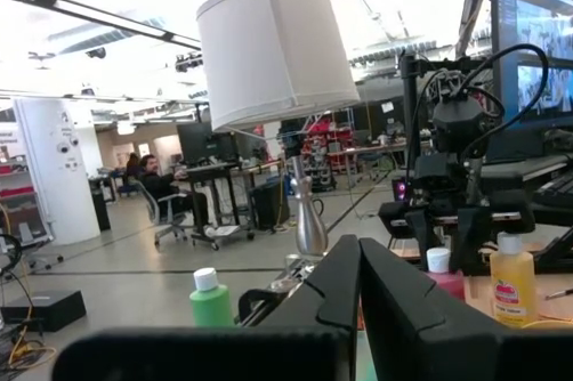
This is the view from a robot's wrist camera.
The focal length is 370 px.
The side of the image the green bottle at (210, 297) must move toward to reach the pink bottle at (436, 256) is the right.
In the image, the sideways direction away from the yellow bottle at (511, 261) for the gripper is left.
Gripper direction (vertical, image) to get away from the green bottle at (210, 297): up.
